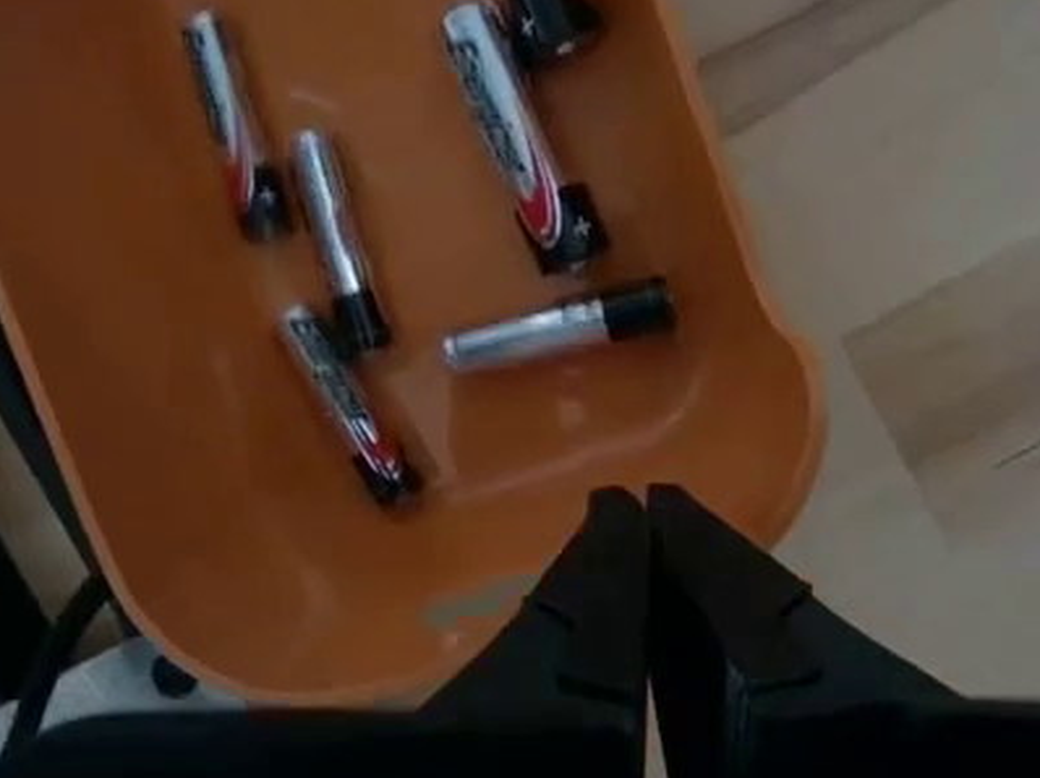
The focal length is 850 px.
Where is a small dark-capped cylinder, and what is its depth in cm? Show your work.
Location: (393, 481)
Opposite edges: (288, 311), (404, 500)
Apparent size = sqrt((404 - 288)**2 + (500 - 311)**2) = 222 px
Physical size ~ 4.5 cm
Depth = focal length * physical size / apparent size = 850 * 4.5 / 222 = 17.2 cm
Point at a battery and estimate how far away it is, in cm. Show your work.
Location: (560, 223)
Opposite edges: (459, 6), (582, 268)
Apparent size = sqrt((582 - 459)**2 + (268 - 6)**2) = 289 px
Physical size ~ 5.3 cm
Depth = focal length * physical size / apparent size = 850 * 5.3 / 289 = 15.6 cm
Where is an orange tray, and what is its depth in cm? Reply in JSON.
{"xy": [317, 599], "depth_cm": 15.0}
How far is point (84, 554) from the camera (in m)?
0.19
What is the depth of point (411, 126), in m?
0.17
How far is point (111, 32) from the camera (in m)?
0.16
